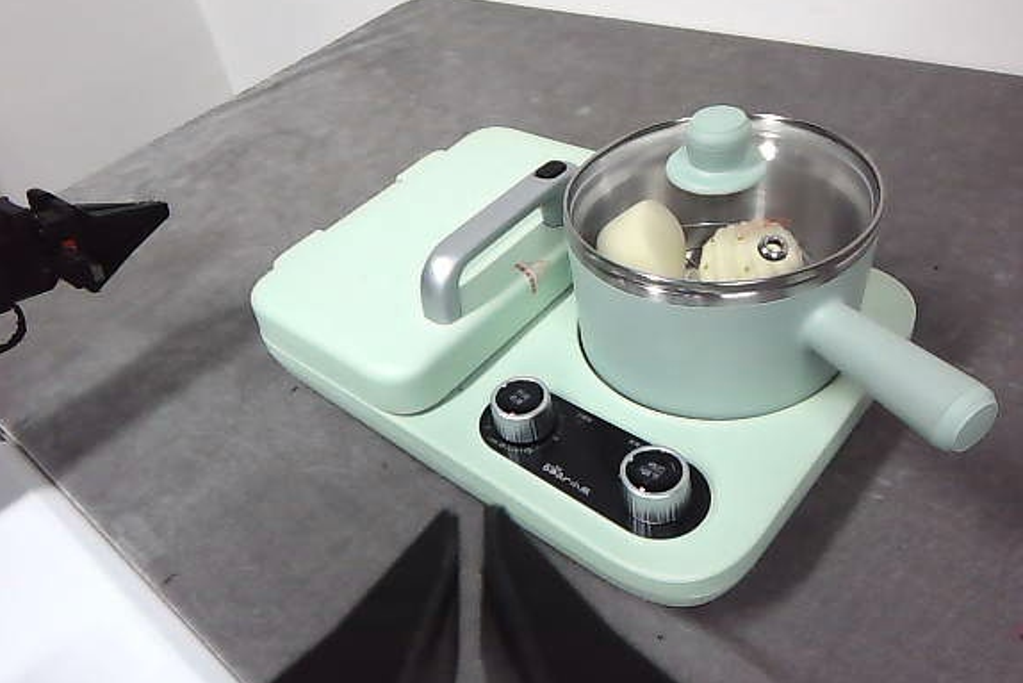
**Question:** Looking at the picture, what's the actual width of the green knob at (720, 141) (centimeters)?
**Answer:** 3.9 centimeters

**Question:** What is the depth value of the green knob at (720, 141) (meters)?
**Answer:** About 0.389 meters from the camera.

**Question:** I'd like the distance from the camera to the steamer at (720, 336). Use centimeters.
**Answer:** Looks like 38.3 centimeters.

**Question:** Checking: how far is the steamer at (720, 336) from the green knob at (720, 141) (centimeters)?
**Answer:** Estimated: 9.4 centimeters.

